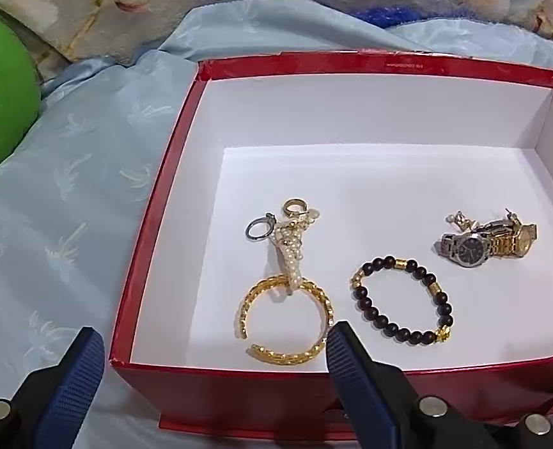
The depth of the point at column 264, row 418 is 0.17 m.
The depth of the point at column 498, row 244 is 0.25 m.
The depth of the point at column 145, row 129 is 0.36 m.
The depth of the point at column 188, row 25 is 0.42 m.
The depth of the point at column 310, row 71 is 0.29 m.
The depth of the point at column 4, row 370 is 0.21 m.
